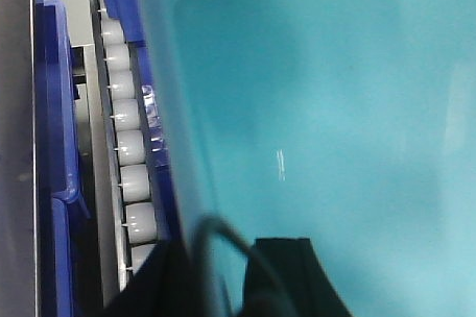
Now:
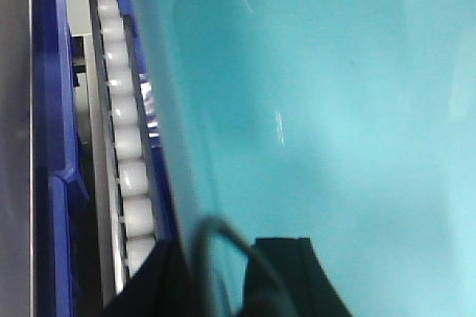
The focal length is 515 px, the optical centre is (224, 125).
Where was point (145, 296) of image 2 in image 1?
on the gripper
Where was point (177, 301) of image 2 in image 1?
on the gripper
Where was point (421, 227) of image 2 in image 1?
[451, 286]
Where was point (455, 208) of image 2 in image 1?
out of view
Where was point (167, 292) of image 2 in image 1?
on the gripper
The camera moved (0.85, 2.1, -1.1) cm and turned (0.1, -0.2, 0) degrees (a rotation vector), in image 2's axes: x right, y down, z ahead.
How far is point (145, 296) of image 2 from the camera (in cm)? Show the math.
Same point in image 1: it moves with the camera, so can't triangulate
Estimated depth: about 8.8 cm
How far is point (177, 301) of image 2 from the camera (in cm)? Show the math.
Same point in image 1: it moves with the camera, so can't triangulate
Estimated depth: about 9.0 cm
